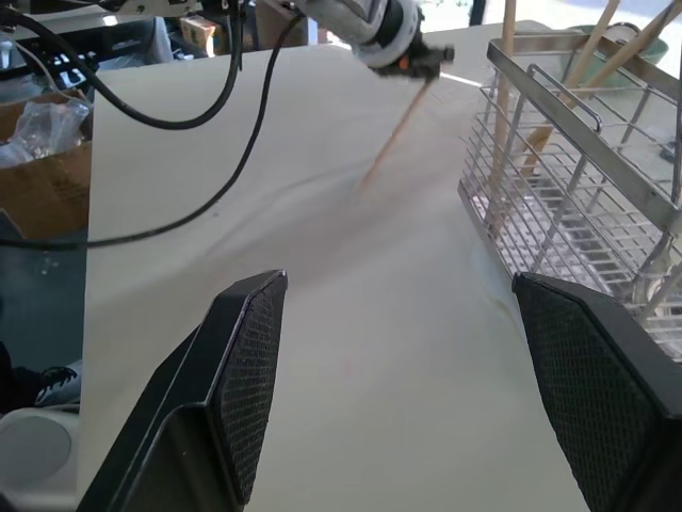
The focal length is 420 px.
[request] Roughly how far is the point at (362, 280) from the point at (274, 280) in the actual scene in centimeters?
[reply] My estimate is 23 centimetres.
[request] Roughly how far is the point at (444, 257) from the point at (20, 467) in the actual scene in centimeters?
[reply] My estimate is 39 centimetres.
[request] Roughly how far is the point at (617, 485) from the point at (282, 291) in the actual scene in centimeters?
[reply] My estimate is 7 centimetres.
[request] Given the point at (274, 280) and the point at (491, 154), return the one farther from the camera.
[reply] The point at (491, 154).
[request] At what distance from the camera does the point at (20, 467) appear in centimeters?
[reply] It's roughly 35 centimetres from the lens.
